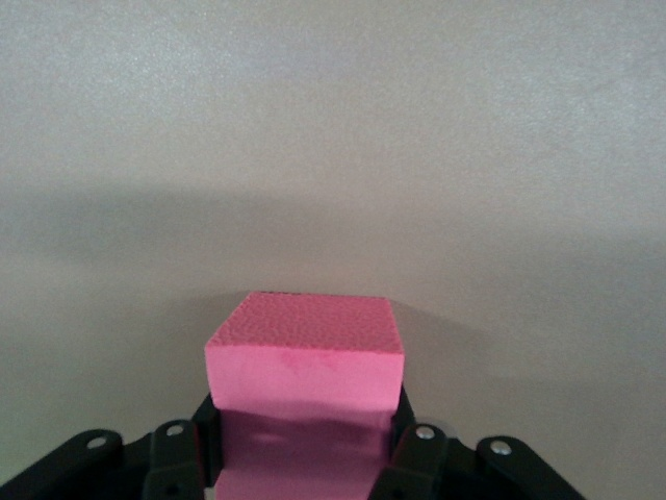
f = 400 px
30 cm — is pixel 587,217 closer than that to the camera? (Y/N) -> Y.
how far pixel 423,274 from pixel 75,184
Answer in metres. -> 0.155 m
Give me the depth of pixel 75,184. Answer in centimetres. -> 17.4 cm, roughly.
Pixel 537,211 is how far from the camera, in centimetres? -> Roughly 16.1 cm.
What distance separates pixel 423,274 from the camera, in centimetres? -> Estimated at 17.0 cm.
